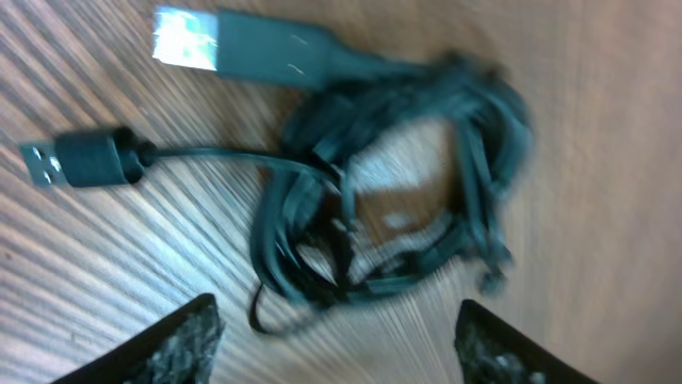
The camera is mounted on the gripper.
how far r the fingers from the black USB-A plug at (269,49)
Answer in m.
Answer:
approx. 0.072 m
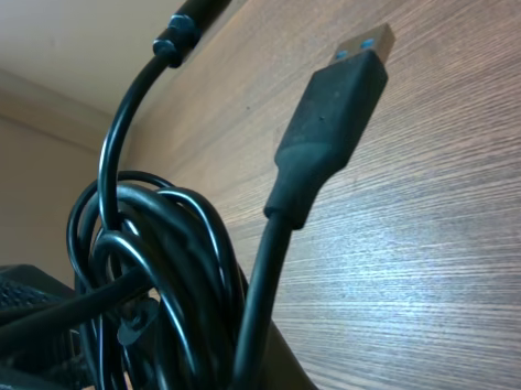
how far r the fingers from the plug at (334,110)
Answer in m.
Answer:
approx. 0.063 m
